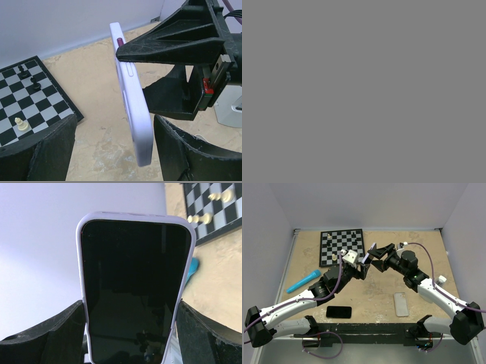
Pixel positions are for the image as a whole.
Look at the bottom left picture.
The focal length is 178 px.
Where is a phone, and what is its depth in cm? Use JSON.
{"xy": [137, 289], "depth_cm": 12.6}
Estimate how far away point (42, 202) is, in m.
0.702
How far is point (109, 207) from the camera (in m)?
0.747
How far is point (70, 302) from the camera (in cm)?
73.9
